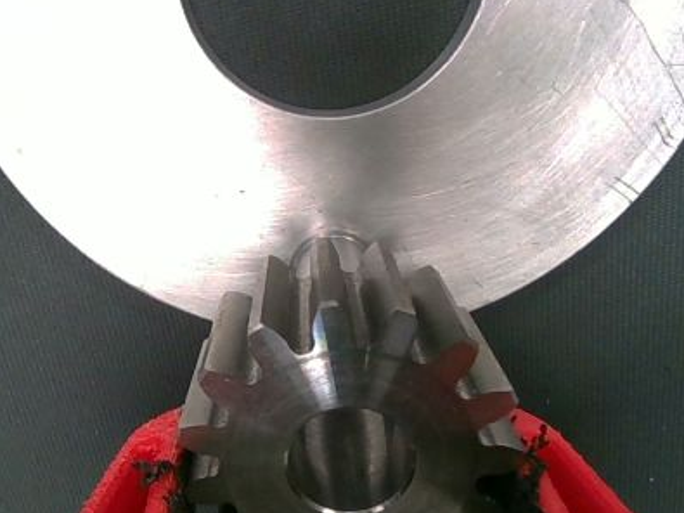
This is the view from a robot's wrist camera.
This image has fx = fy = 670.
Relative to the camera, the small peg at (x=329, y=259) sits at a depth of 0.096m.
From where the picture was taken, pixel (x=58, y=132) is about 0.112m away.
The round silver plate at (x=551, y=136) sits 0.118m from the camera.
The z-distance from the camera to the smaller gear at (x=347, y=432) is 0.083m.
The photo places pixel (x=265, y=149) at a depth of 0.116m.
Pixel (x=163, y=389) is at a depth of 0.141m.
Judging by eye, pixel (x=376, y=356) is 0.075m from the camera.
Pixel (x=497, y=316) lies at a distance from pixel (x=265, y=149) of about 0.059m.
